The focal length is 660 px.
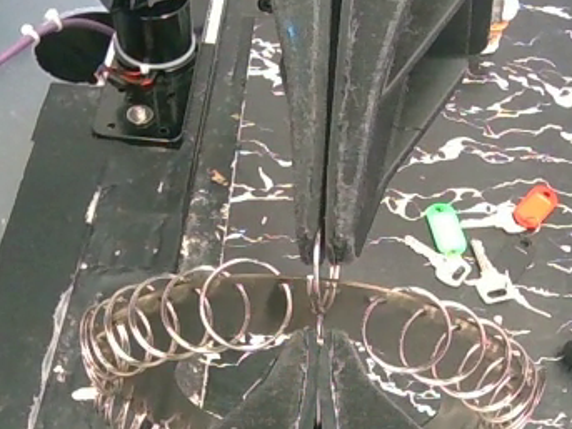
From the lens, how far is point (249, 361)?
0.418 meters

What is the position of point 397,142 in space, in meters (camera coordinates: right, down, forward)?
(0.028, -0.018, 0.165)

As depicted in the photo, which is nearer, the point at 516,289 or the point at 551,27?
the point at 516,289

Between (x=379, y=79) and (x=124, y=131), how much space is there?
41.0 cm

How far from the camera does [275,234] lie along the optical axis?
0.477 m

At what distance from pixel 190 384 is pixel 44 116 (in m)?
0.255

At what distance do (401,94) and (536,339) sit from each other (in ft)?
1.130

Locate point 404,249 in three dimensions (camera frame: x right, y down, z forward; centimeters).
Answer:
(8.7, 2.6, 47.5)

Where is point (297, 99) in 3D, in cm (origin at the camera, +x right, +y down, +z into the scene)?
(0.3, -2.5, 14.4)

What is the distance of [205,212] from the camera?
49.0 centimetres

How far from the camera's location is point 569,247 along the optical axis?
487 mm

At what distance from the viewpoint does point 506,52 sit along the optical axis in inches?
24.41

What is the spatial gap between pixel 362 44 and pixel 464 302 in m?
0.345

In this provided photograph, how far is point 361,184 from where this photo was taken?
5.63 inches

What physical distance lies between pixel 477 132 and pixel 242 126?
7.81 inches

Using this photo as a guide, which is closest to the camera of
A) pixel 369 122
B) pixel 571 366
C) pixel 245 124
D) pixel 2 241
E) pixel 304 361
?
pixel 304 361

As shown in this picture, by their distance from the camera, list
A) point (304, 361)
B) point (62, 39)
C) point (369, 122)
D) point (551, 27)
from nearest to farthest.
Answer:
point (304, 361)
point (369, 122)
point (62, 39)
point (551, 27)

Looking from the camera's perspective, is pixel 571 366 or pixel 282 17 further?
pixel 571 366

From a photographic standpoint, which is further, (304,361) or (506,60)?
(506,60)

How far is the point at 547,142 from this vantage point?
55.3 cm

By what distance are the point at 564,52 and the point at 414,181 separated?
0.240m

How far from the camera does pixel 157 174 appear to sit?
0.507 m

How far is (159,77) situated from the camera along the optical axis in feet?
1.804
